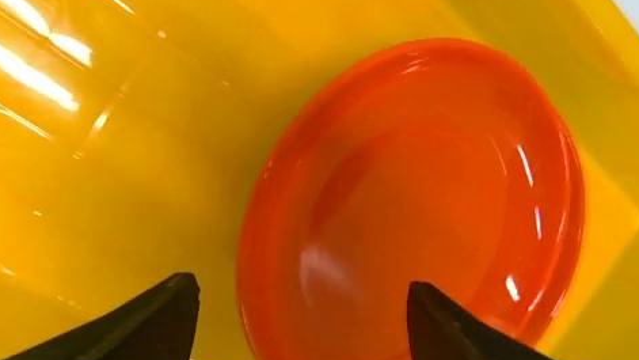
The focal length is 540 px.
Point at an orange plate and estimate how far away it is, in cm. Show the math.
Position in the image: (430, 166)
Edges: (245, 326), (565, 129)
Span in pixels = √((565 - 245)² + (326 - 129)²) = 376 px
True span ≈ 14.7 cm
Depth = focal length × true span / span in pixels = 540 × 14.7 / 376 = 21.1 cm
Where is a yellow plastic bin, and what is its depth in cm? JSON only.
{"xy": [105, 60], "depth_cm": 18.7}
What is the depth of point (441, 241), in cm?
22.9
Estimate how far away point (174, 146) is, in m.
0.20
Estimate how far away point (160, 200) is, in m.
0.20
